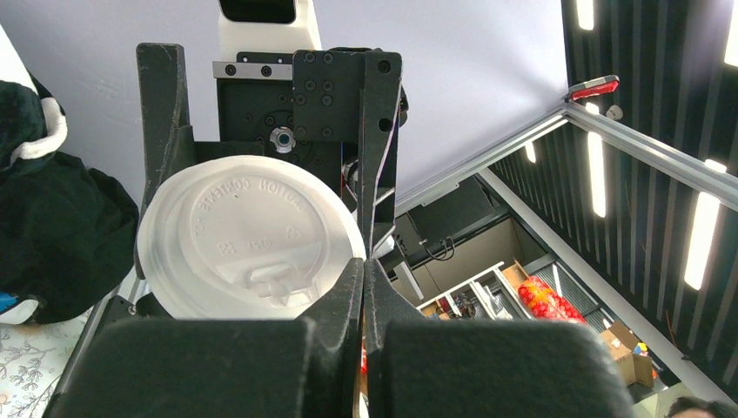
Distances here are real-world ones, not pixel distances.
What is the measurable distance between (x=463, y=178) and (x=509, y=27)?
32.9 centimetres

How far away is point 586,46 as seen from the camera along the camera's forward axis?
2511mm

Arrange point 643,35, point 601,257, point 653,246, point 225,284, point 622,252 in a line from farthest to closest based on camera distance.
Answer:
point 601,257 > point 622,252 > point 653,246 > point 643,35 > point 225,284

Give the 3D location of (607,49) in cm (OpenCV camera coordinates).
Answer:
(151.2, -104.5, 236.1)

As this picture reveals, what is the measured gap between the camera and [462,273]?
4.688 m

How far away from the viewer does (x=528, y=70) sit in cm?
79.1

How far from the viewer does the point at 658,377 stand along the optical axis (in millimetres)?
3380

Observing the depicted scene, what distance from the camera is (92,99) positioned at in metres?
0.623

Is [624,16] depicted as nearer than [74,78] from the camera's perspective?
No

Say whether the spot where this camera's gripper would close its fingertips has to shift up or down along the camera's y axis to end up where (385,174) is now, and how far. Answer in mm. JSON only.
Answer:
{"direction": "up", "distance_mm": 41}

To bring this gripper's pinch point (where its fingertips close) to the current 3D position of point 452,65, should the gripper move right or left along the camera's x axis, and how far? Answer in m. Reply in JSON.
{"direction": "right", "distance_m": 0.164}

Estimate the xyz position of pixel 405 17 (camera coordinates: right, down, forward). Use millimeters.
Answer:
(62, -346, 660)

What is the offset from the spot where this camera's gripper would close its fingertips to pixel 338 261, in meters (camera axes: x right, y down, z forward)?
(-0.011, 0.002, 0.007)

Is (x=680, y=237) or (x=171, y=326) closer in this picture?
(x=171, y=326)

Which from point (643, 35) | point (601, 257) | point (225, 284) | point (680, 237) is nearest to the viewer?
point (225, 284)

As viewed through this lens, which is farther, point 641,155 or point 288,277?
point 641,155

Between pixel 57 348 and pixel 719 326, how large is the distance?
13.044 ft

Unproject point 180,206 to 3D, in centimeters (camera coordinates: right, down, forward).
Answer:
(-7.6, -0.2, 14.8)

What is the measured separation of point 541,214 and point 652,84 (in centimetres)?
249.2

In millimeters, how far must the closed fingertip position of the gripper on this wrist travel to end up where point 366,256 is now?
10

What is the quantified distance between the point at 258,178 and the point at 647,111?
2.873 meters

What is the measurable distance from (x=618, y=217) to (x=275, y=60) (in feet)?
12.525

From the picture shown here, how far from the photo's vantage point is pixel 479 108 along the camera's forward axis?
81.0 cm

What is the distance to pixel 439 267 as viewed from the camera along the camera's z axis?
4.878 metres

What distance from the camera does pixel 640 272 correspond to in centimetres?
336.4

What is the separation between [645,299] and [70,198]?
4328 mm

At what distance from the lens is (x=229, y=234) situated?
0.497ft
